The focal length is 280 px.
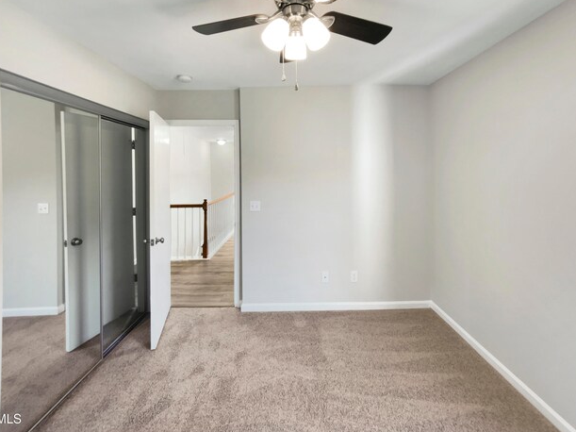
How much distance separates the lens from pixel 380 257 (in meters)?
3.04

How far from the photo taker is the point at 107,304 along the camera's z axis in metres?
2.51

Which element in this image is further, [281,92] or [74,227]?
[281,92]

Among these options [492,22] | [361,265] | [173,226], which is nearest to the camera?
[492,22]

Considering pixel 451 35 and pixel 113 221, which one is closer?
pixel 451 35

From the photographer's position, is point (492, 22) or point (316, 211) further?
point (316, 211)

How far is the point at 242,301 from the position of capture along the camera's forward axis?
305 centimetres

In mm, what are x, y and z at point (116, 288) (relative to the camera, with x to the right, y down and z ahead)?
(-1634, 686, 2684)

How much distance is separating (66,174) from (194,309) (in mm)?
1872

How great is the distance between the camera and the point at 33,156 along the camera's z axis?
165cm

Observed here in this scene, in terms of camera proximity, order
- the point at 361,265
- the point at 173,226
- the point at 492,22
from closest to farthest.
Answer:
the point at 492,22, the point at 361,265, the point at 173,226

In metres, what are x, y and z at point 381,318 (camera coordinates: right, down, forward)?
(0.95, 1.04, 2.87)

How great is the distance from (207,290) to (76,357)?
172 cm

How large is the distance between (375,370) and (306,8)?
2.30 m

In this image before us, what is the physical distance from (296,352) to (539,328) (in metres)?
1.65

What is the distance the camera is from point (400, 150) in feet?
9.69

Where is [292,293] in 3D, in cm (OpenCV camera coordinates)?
(5, 84, 306)

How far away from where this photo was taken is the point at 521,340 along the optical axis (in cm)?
186

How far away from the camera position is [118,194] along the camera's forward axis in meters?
2.65

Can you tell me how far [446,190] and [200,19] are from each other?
2503 millimetres

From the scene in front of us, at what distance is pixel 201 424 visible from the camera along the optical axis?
1631 millimetres

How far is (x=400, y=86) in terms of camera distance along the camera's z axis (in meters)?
2.90

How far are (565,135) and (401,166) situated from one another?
146 cm
